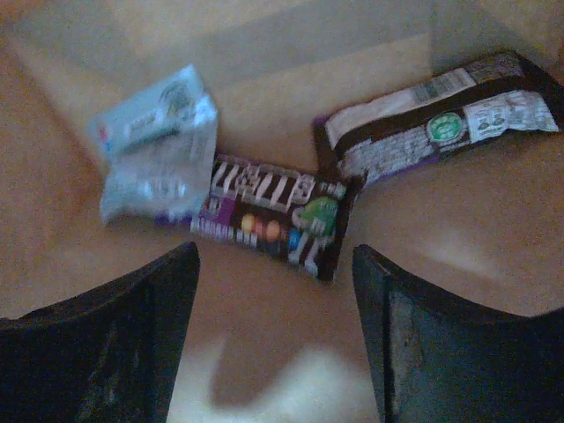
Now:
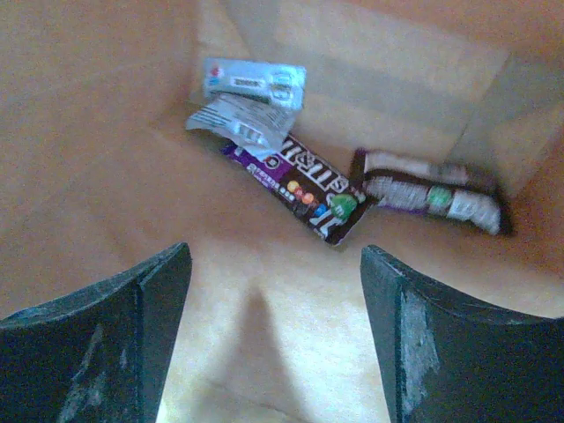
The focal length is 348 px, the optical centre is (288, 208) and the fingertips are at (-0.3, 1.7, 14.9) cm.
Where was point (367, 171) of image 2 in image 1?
[336, 146]
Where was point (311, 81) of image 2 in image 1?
[209, 75]
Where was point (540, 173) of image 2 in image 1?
out of view
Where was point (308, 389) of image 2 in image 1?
out of view
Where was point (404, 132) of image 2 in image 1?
[358, 65]
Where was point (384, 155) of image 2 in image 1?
[348, 111]
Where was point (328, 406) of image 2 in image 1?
out of view
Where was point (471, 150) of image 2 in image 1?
[459, 37]
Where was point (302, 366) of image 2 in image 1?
out of view
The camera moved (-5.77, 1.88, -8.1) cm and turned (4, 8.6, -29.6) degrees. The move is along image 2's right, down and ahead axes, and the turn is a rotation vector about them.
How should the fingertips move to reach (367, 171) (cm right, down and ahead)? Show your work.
In image 1: (336, 146)
Lens distortion: small
Corrected for the turn = (336, 146) rotated by (-4, -8.6, 29.6) degrees = (303, 188)
Shift in x = 303 − 367 = -64 px
Pixels from centre = 303 − 288 = 15 px
Depth = (focal length × move right − pixels from centre × move ahead) / shift = (348 × (-5.77) − 15 × (-8.1)) / (-64) = (-2007.96 − (-121.5)) / (-64) = -1886.46 / (-64) = 29.5 cm
Right of the camera = (x − centre x) × depth / focal length = (367 − 288) × 29.5 / 348 = 6.7 cm
Down from the camera = (y − centre y) × depth / focal length = (171 − 208) × 29.5 / 348 = -3.1 cm
From the fingertips = (right, down, depth) − fingertips = (6.7, -3.1, 29.5) − (-0.3, 1.7, 14.9) = (7.0, -4.8, 14.6) cm
Would closing now pinch that exact spot? no
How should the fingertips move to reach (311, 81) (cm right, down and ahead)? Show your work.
In image 1: (209, 75)
Lens distortion: small
Corrected for the turn = (209, 75) rotated by (-4, -8.6, 29.6) degrees = (229, 63)
Shift in x = 229 − 311 = -82 px
Pixels from centre = 229 − 288 = -59 px
Depth = (focal length × move right − pixels from centre × move ahead) / shift = (348 × (-5.77) − (-59) × (-8.1)) / (-82) = (-2007.96 − 477.9) / (-82) = -2485.86 / (-82) = 30.3 cm
Right of the camera = (x − centre x) × depth / focal length = (311 − 288) × 30.3 / 348 = 2.0 cm
Down from the camera = (y − centre y) × depth / focal length = (81 − 208) × 30.3 / 348 = -11.1 cm
From the fingertips = (right, down, depth) − fingertips = (2.0, -11.1, 30.3) − (-0.3, 1.7, 14.9) = (2.3, -12.8, 15.4) cm
Would closing now pinch that exact spot? no
